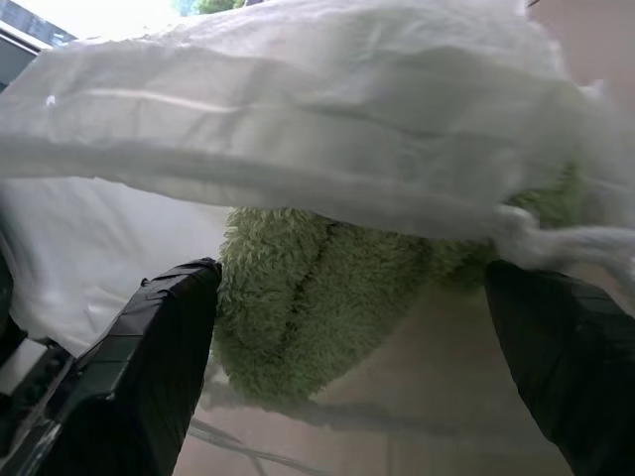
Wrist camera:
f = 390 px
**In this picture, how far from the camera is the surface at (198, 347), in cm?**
8.3 cm

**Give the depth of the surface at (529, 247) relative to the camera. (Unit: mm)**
73 mm

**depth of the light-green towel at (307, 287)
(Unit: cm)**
9.6 cm

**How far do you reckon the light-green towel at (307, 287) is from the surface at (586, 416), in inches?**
2.3 in

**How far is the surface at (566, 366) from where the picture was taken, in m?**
0.067 m

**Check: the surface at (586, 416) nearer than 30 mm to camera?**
No

